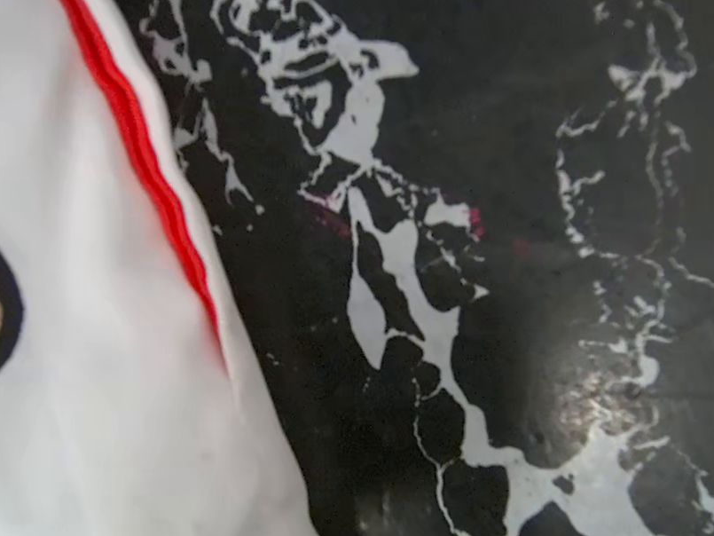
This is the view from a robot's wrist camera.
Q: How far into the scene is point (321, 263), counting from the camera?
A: roughly 10.9 centimetres
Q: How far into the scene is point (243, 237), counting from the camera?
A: roughly 11.0 centimetres
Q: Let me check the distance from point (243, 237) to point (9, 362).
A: roughly 4.2 centimetres
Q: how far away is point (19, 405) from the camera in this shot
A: roughly 9.1 centimetres
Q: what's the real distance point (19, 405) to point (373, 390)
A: roughly 5.8 centimetres
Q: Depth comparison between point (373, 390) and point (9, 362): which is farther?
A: point (373, 390)
